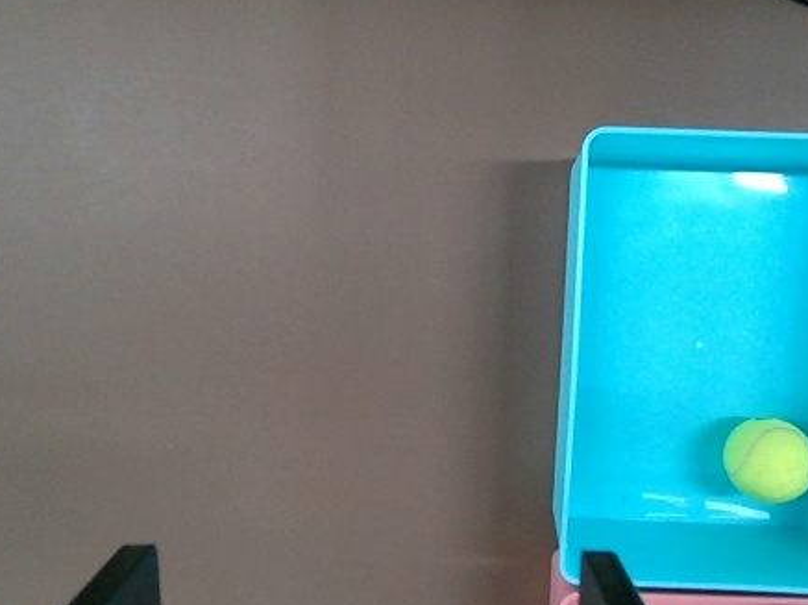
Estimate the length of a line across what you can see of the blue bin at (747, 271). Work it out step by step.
Real span ≈ 32.1 cm
Edges: (735, 589), (759, 133)
Span in the image = √((759 − 735)² + (589 − 133)²) = 457 px
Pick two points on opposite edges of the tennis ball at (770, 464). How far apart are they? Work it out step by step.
Real span ≈ 6.3 cm
Edges: (770, 419), (770, 502)
Span in the image = 502 − 419 = 83 px
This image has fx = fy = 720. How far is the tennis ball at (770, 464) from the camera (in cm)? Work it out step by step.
Distance from the camera = focal length × real span ÷ span in the image = 720 × 6.3 ÷ 83 = 54.7 cm
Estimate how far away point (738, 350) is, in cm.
58.2
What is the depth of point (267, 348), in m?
0.591
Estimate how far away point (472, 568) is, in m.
0.601
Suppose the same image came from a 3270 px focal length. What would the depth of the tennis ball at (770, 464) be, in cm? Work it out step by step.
Distance from the camera = focal length × real span ÷ span in the image = 3270 × 6.3 ÷ 83 = 248.2 cm
